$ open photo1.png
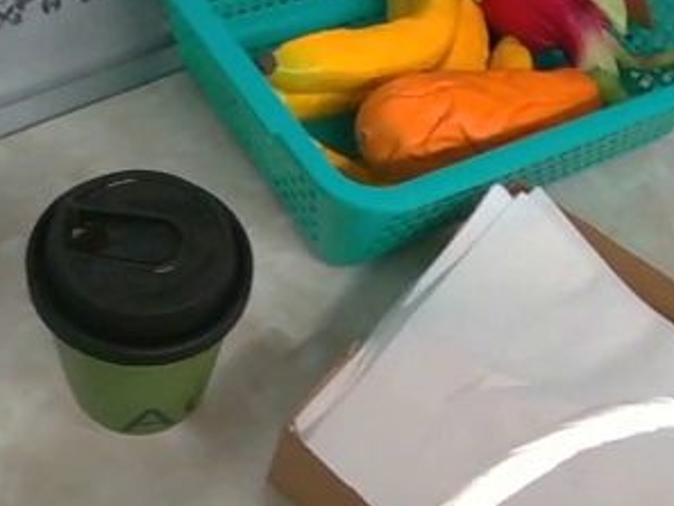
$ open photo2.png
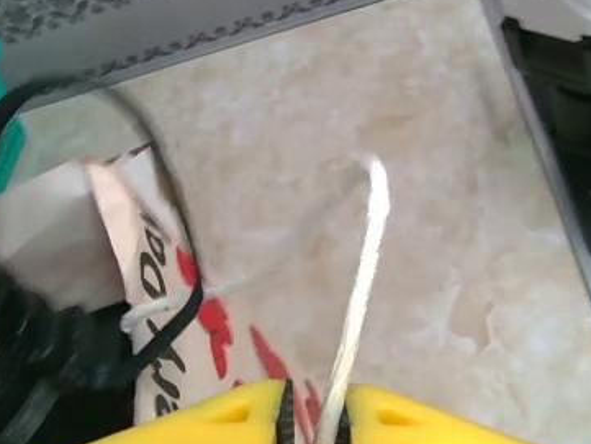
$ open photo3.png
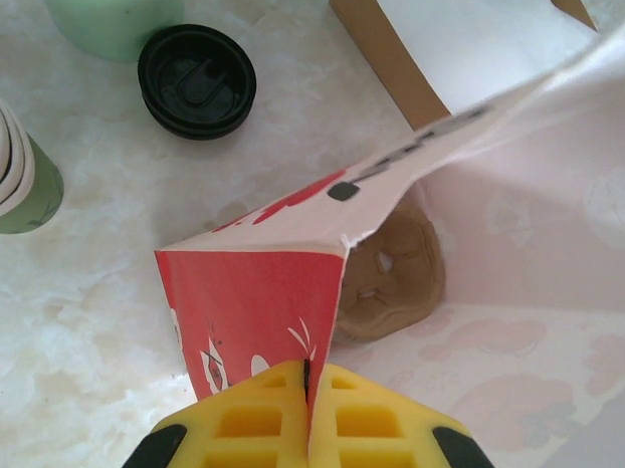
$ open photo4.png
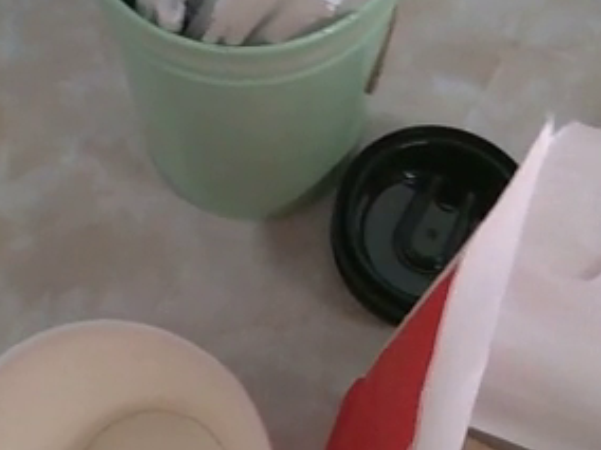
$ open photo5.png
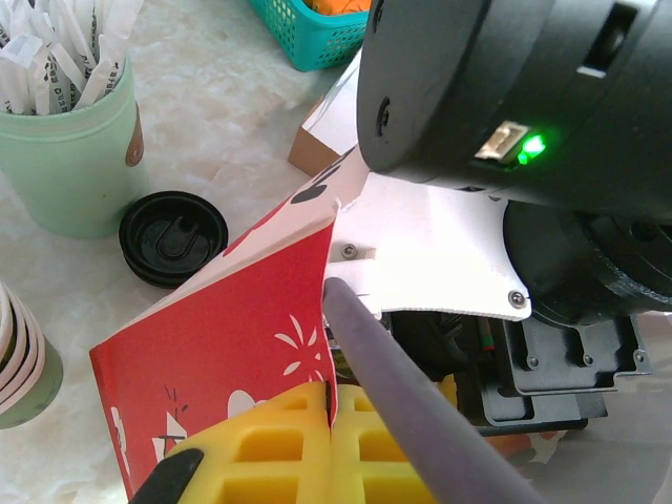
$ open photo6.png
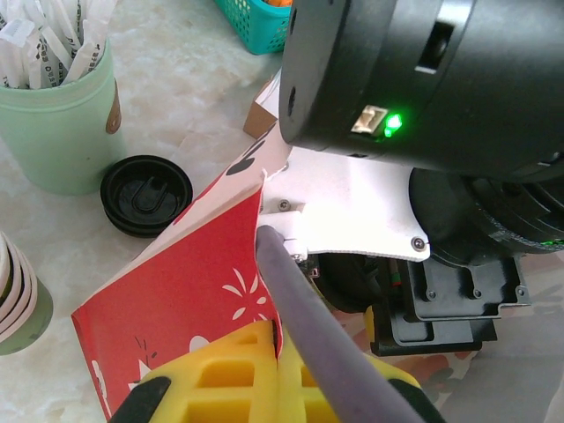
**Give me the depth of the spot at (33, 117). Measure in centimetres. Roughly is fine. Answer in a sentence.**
It's about 25 centimeters away.

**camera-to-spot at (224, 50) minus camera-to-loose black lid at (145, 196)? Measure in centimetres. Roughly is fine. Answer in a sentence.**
The spot at (224, 50) sits 15 centimeters further back.

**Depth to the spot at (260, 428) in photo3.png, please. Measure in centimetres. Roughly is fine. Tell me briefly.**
Around 7 centimeters.

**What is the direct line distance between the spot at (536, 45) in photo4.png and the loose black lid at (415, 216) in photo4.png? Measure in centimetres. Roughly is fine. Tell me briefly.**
approx 12 centimeters

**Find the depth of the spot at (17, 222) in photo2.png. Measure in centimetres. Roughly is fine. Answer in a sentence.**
It's 23 centimeters away.

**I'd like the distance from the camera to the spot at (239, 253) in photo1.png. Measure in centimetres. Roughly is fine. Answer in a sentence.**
I'd estimate 36 centimeters.

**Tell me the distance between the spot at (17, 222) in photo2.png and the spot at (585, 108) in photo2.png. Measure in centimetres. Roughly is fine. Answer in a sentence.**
They're about 33 centimeters apart.

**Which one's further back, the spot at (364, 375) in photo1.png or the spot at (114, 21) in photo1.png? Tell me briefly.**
The spot at (114, 21) in photo1.png.

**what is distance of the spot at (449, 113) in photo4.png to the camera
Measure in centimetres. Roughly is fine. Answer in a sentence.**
The spot at (449, 113) in photo4.png sits about 41 centimeters away.

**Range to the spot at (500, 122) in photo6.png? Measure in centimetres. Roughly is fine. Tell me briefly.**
7 centimeters from the camera.

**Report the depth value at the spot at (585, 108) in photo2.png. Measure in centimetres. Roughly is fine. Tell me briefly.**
Close to 39 centimeters.

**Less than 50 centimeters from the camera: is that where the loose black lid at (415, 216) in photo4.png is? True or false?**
true

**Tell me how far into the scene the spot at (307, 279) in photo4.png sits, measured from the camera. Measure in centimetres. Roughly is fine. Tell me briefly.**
Somewhere near 38 centimeters.

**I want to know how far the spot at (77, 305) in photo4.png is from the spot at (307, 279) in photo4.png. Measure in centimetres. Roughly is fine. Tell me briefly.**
Straight line: 11 centimeters.

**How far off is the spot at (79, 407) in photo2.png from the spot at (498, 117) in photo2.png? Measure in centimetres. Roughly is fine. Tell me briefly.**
Close to 42 centimeters.

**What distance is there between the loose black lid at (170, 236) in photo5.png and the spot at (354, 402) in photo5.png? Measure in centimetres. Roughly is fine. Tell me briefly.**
~33 centimeters

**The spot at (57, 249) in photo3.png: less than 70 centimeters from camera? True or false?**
true

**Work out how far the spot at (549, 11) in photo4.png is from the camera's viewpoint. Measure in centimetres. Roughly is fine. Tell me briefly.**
43 centimeters or so.

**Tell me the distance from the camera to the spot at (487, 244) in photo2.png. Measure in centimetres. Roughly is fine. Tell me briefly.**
44 centimeters from the camera.

